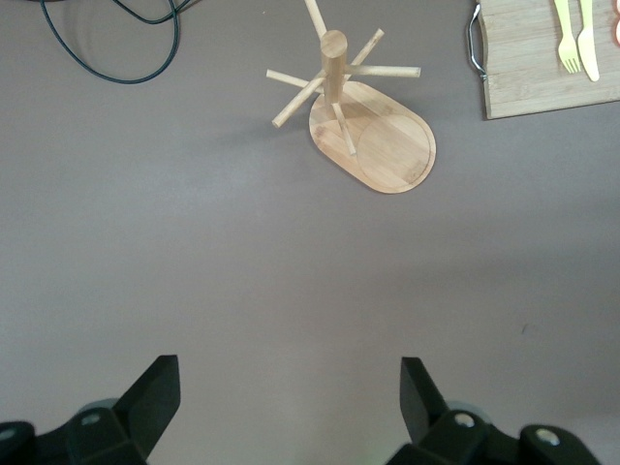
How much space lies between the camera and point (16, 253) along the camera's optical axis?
2.194 feet

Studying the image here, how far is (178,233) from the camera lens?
2.140 ft

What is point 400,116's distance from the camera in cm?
60.3

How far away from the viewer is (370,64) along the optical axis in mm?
606

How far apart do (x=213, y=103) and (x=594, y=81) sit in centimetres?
60.3

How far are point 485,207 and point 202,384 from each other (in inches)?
23.00

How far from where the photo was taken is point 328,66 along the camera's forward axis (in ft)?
1.177

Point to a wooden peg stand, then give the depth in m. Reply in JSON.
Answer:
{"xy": [373, 135], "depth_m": 0.608}

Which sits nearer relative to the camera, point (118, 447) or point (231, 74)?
point (118, 447)

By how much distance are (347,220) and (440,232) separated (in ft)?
0.516

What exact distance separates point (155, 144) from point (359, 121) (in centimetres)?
34.7

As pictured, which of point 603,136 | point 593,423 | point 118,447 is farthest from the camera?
point 593,423

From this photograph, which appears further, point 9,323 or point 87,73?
point 9,323

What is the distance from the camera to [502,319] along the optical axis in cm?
63.8

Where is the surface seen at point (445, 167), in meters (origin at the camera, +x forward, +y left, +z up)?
(0.617, -0.218, 0.115)

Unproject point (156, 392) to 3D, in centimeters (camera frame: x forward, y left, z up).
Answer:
(13.0, 5.4, -5.4)

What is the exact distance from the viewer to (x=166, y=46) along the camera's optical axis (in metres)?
0.618

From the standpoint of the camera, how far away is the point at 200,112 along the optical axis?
628 millimetres
